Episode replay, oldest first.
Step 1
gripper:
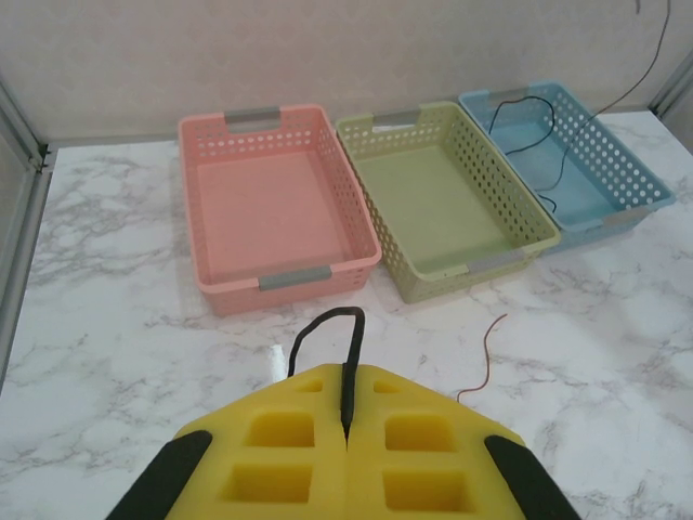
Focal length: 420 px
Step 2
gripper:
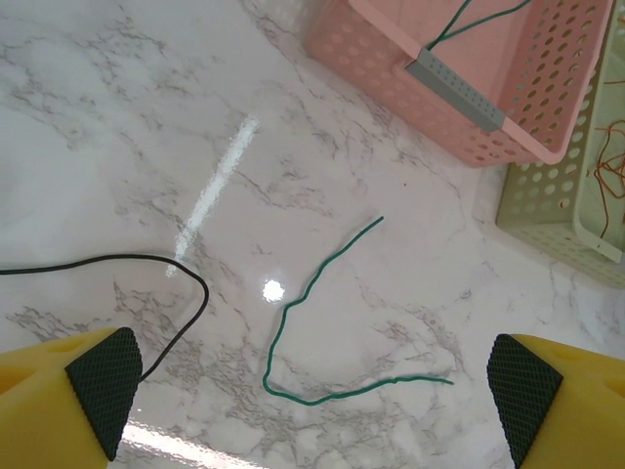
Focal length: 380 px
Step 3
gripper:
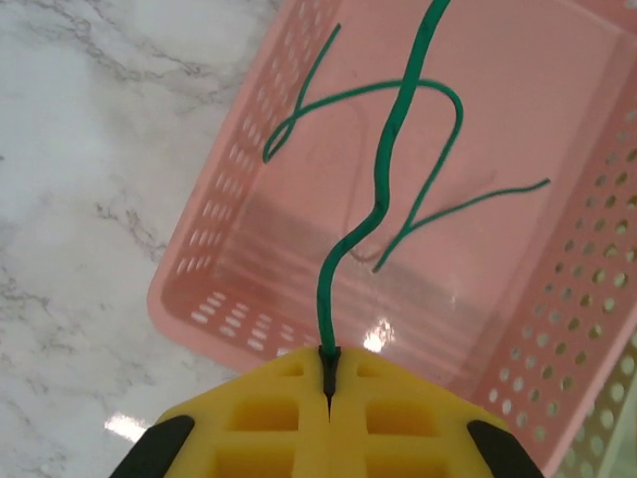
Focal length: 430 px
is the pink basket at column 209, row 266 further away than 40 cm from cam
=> No
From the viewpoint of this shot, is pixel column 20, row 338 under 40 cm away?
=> Yes
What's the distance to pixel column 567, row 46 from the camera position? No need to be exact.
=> 27 cm
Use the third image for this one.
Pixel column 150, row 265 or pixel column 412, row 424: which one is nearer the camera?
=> Pixel column 412, row 424
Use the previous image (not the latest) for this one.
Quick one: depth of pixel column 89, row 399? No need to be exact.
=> 8 cm
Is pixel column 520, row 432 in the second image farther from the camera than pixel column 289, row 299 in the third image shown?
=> No
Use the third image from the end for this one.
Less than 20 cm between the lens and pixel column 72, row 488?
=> No
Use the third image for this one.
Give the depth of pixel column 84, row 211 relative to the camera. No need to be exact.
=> 27 cm
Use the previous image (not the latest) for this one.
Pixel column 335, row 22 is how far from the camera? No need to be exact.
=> 25 cm
